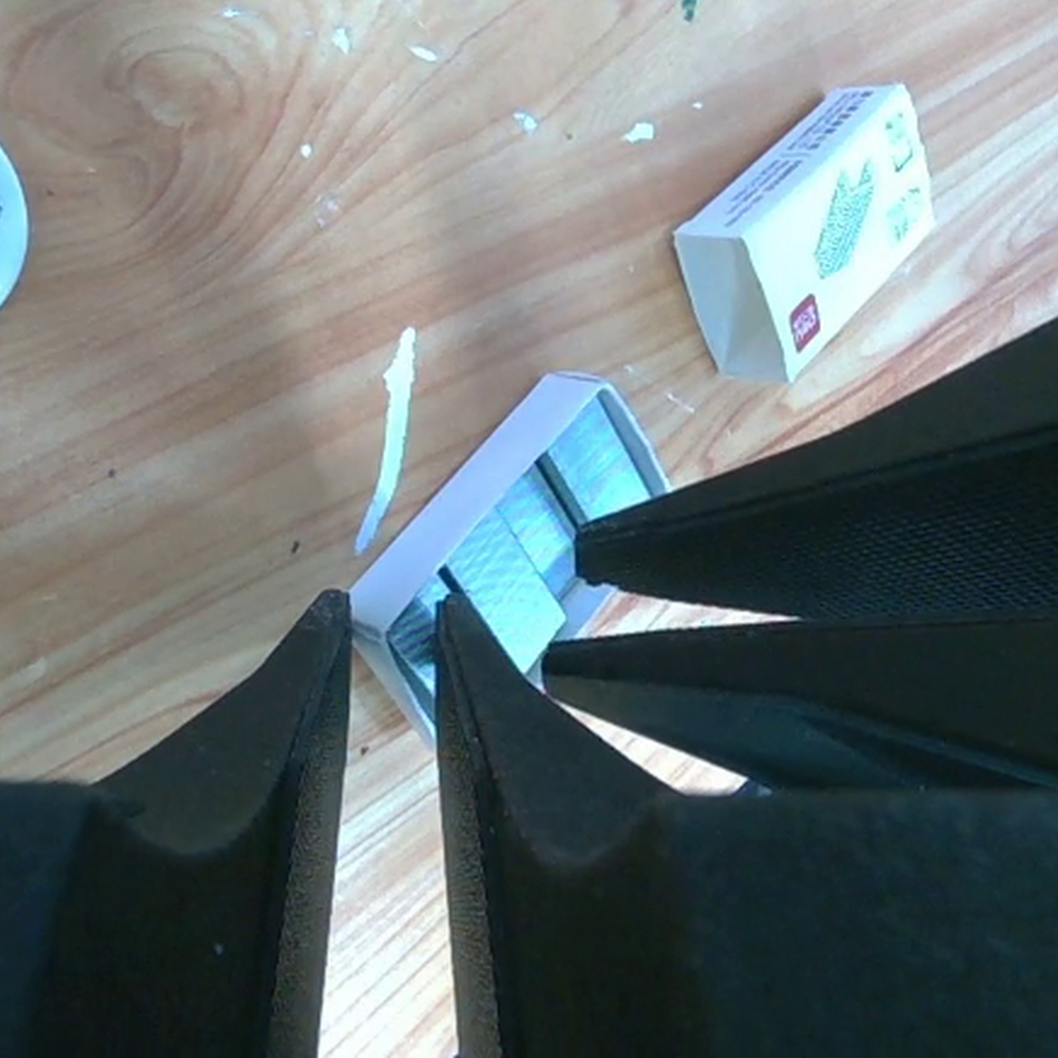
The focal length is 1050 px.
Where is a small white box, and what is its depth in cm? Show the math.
Location: (814, 226)
Edge pixels: (755, 163), (871, 294)
Apparent size = sqrt((871 - 755)^2 + (294 - 163)^2) = 175 px
Actual size ≈ 3.3 cm
Distance from the camera = focal length * actual size / apparent size = 1050 * 3.3 / 175 = 19.8 cm
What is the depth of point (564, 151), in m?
0.169
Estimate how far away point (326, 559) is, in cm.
15.5
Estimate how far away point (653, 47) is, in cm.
17.7
